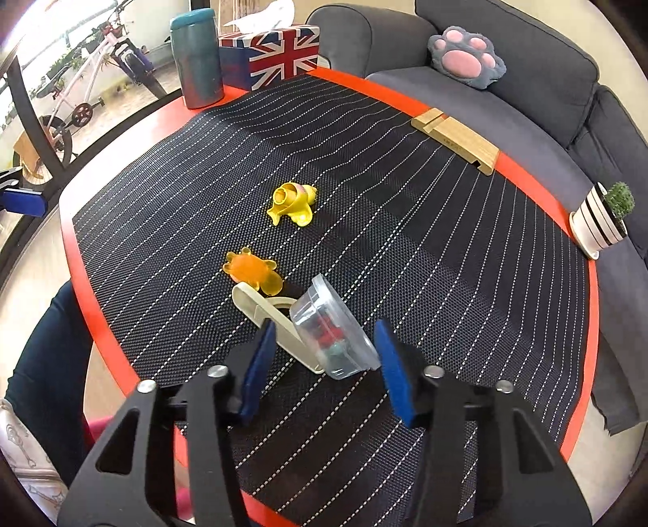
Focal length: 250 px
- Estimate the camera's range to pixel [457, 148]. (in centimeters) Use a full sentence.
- The camera is separated from pixel [457, 148] by 26.6cm.
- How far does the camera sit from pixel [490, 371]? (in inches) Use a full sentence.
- Pixel [490, 371] appears at a camera distance of 5.8in.
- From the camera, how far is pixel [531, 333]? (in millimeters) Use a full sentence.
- The range from the camera to pixel [531, 333] is 162mm.
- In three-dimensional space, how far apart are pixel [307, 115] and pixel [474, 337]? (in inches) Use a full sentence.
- The estimated distance from pixel [474, 337] to pixel [307, 115] is 11.9in.
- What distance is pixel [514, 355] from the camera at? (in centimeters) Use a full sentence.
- The distance between the lens and pixel [514, 355] is 15.3cm.
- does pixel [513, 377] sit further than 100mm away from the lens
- yes
